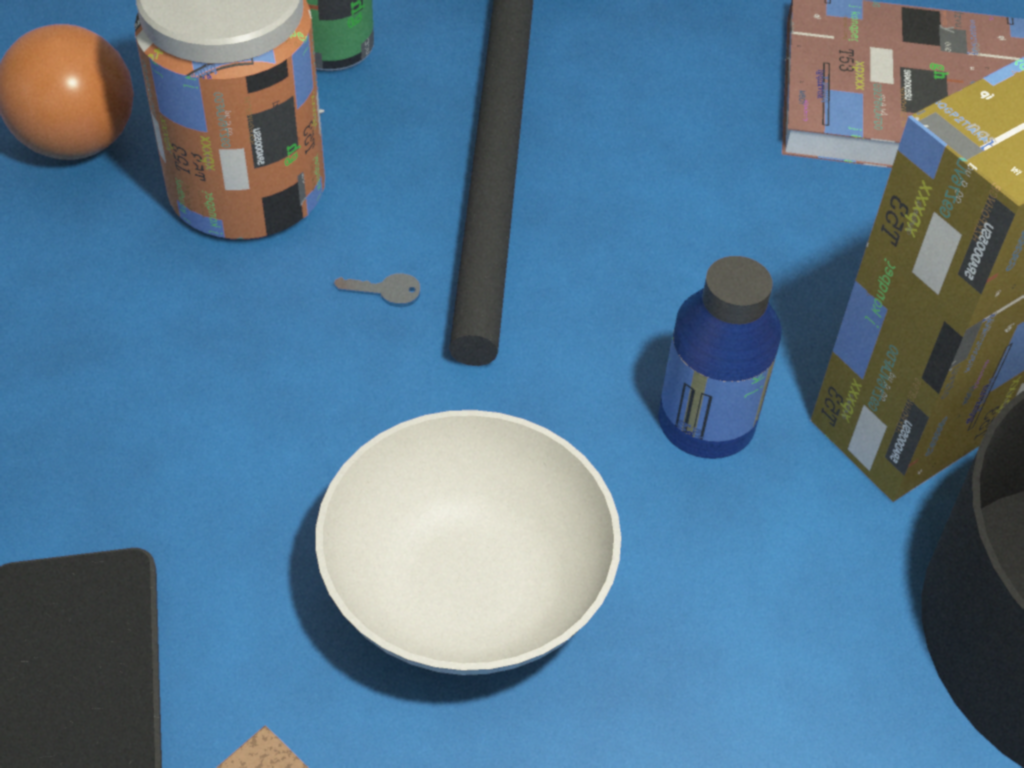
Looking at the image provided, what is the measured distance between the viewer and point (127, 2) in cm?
94.8

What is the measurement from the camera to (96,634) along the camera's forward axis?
0.667 metres

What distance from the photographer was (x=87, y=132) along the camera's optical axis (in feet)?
2.695

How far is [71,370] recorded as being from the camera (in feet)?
2.518

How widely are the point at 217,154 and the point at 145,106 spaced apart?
0.144 m

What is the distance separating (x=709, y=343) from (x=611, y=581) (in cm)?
12.0

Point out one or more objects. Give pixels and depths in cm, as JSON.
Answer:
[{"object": "key", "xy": [386, 289], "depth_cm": 80.4}, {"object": "ball", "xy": [64, 91], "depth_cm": 80.6}]

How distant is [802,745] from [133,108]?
1.728ft

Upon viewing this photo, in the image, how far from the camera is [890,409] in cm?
70.2

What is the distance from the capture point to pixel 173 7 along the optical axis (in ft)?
2.402

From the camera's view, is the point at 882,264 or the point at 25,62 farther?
the point at 25,62

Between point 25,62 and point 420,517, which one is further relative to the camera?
point 25,62

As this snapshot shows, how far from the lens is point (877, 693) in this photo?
2.205 feet

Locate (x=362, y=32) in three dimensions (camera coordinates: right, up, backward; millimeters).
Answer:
(-89, 209, -900)

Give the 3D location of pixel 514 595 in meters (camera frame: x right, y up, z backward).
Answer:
(0.001, -0.097, -0.692)

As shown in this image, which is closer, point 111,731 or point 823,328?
point 111,731

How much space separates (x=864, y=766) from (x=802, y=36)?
463mm

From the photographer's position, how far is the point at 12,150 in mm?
863
